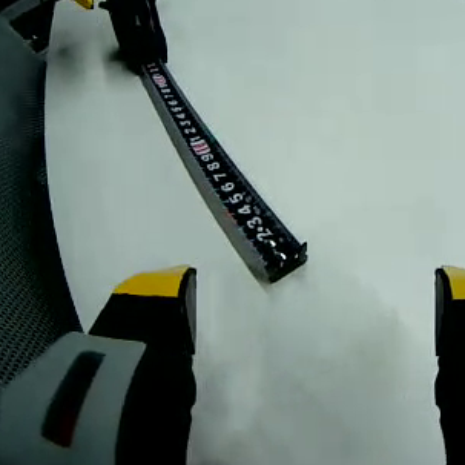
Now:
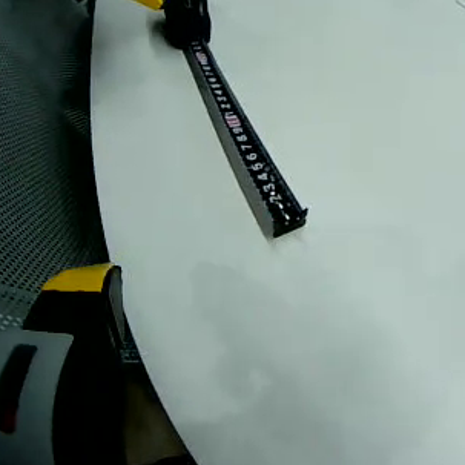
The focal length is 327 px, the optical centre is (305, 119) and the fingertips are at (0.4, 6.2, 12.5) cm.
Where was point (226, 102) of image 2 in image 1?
[190, 125]
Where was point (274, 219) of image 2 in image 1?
[267, 262]
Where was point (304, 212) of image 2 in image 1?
[303, 247]
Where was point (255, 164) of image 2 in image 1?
[233, 196]
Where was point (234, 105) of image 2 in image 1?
[199, 128]
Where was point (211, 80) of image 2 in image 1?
[171, 103]
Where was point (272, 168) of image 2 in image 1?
[254, 197]
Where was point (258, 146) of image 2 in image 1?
[234, 173]
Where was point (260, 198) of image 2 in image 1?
[245, 237]
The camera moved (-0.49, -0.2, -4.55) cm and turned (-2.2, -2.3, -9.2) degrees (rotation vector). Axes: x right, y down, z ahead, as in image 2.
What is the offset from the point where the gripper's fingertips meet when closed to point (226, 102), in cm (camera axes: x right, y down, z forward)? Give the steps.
Same point in image 1: (190, 125)
Lens distortion: too large to triangulate
Depth ≈ 27.6 cm
Right of the camera = (x - centre x) · depth / focal length = (226 - 305) · 27.6 / 327 = -6.7 cm
Down from the camera = (y - centre y) · depth / focal length = (102 - 119) · 27.6 / 327 = -1.4 cm
From the fingertips = (right, down, depth) - fingertips = (-6.7, -1.4, 27.6) - (0.4, 6.2, 12.5) = (-7.1, -7.6, 15.1) cm
Between the fingers? no
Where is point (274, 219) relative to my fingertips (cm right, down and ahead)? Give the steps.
Same point in image 1: (267, 262)
Lens distortion: too large to triangulate
Depth ≈ 20.3 cm
Right of the camera ≈ -2.0 cm
Down from the camera ≈ 6.5 cm
From the fingertips = (right, down, depth) - fingertips = (-2.0, 6.5, 20.3) - (0.4, 6.2, 12.5) = (-2.4, 0.3, 7.8) cm
Between the fingers? no
